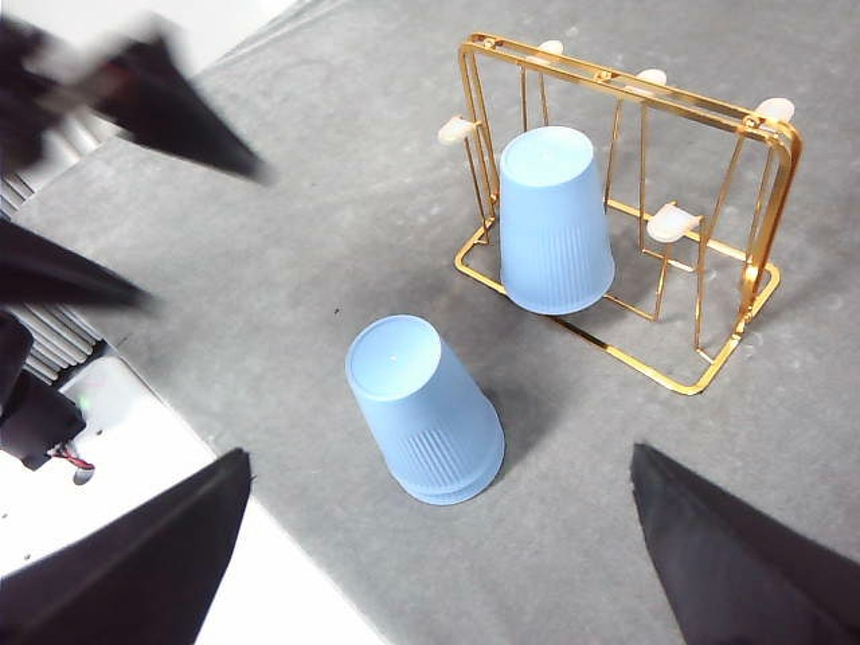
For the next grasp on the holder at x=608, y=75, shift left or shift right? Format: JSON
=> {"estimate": "right"}
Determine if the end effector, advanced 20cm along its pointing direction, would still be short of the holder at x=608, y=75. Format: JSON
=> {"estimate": true}
